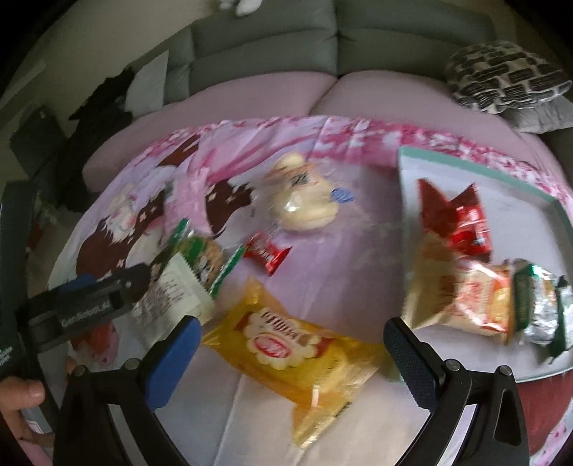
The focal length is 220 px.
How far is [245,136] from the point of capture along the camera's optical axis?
318 mm

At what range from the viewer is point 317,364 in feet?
0.316

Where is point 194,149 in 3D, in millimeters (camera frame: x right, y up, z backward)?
(-166, 181, -328)

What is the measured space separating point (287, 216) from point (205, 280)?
0.084m

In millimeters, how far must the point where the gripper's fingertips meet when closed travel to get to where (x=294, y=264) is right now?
57

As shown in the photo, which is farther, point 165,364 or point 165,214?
point 165,214

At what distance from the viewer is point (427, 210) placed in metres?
0.141

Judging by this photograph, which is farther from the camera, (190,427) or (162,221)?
(162,221)

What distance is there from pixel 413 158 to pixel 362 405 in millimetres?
243

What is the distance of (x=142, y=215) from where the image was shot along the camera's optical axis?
26.5cm

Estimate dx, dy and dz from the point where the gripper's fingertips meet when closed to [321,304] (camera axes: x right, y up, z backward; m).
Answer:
(0.021, -0.001, -0.028)

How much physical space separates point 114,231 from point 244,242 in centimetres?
23.7

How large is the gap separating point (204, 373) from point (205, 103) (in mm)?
778

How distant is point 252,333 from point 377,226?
13.9 centimetres

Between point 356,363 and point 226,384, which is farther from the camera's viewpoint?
point 226,384

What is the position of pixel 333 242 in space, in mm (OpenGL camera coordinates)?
(36, 9, -184)

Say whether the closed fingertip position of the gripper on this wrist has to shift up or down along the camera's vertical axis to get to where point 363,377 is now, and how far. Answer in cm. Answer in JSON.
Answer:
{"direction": "down", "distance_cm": 3.3}

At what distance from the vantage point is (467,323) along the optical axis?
9.6cm

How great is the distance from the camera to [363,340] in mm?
137

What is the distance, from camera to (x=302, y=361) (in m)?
0.098

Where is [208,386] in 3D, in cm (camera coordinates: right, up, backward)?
(-6.0, -9.9, -13.4)

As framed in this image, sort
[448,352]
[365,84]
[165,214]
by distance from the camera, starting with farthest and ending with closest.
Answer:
[365,84]
[165,214]
[448,352]

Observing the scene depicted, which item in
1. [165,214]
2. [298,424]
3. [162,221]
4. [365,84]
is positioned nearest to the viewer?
[298,424]

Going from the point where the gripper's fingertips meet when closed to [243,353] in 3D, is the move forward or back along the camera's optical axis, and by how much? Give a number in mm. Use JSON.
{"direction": "back", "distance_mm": 22}

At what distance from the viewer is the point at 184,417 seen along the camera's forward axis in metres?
0.120

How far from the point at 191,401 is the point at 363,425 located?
4.90 inches

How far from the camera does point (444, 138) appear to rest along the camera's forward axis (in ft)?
0.831
